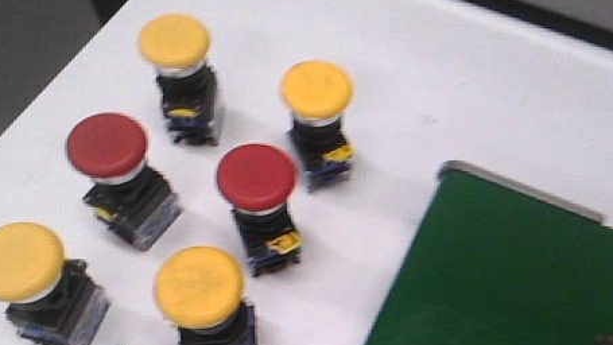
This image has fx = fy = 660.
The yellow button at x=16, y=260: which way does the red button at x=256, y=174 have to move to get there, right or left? Left
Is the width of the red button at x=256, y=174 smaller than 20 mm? No
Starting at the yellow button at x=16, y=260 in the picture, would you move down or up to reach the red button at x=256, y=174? Up
